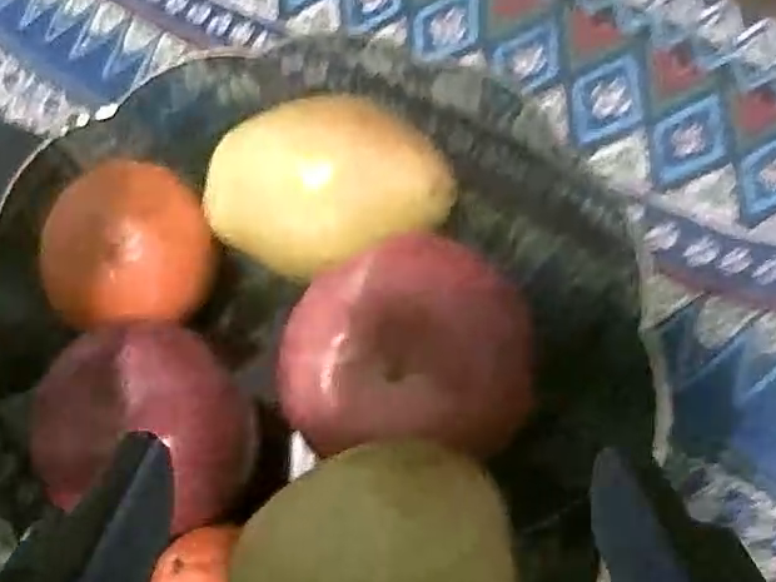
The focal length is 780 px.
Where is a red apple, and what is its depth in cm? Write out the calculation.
Pixel: (413, 341)
Edges: (281, 343), (532, 345)
Span in pixels = sqrt((532 - 281)^2 + (345 - 343)^2) = 251 px
Actual span ≈ 6.7 cm
Depth = focal length * actual span / span in pixels = 780 * 6.7 / 251 = 20.8 cm
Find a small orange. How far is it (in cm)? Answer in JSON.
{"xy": [129, 244], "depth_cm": 23.9}
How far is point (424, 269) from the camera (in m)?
0.202
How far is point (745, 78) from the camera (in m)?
0.266
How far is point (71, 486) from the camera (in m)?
0.205
